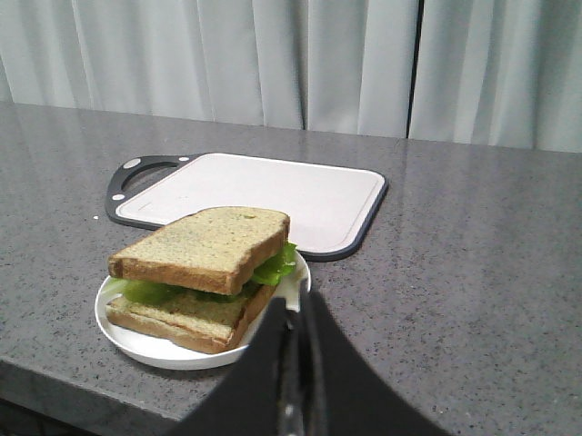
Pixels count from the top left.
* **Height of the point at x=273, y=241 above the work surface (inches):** 2.4
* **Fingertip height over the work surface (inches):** 6.9
